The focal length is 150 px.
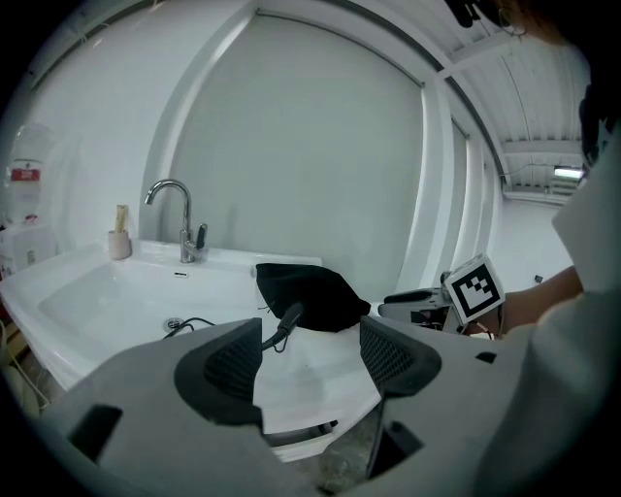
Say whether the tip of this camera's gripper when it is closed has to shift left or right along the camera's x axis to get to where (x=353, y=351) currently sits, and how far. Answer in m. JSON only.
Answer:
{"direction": "right", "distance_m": 0.070}

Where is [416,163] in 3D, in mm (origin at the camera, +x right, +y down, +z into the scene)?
(846, -667, 923)

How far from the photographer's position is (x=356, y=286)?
939 mm

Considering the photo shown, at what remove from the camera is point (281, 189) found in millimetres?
665

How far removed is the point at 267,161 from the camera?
2.023 ft

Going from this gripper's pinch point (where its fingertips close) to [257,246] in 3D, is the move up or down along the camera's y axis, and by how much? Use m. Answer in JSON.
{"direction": "up", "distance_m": 0.059}

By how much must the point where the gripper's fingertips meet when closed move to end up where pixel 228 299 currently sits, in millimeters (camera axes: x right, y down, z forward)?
(-268, 113, 307)

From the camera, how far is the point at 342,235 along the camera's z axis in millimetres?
819

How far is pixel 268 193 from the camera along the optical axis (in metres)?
0.648

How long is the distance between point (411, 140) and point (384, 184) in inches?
21.33

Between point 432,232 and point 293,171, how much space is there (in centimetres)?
101.4

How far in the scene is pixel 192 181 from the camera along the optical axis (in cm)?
52.4

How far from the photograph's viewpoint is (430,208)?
2.932 feet

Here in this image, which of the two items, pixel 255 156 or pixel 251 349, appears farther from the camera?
pixel 255 156

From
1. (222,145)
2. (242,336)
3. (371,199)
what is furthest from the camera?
(371,199)

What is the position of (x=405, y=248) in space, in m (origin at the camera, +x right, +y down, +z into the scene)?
(0.752, 0.015, 1.047)

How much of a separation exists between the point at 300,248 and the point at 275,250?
129 millimetres

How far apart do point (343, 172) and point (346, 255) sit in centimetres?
48.0

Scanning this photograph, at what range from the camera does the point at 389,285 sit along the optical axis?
1.069m

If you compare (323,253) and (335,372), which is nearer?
(335,372)

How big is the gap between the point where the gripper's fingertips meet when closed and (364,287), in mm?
962

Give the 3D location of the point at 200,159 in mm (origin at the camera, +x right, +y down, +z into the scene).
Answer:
(-500, -399, 516)

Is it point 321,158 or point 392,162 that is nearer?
point 321,158

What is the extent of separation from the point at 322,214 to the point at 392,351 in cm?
73.7

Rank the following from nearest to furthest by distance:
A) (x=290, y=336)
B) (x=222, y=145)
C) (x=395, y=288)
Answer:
(x=290, y=336)
(x=222, y=145)
(x=395, y=288)

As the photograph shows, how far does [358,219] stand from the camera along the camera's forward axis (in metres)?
0.837

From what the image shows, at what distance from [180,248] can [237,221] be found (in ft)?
0.911
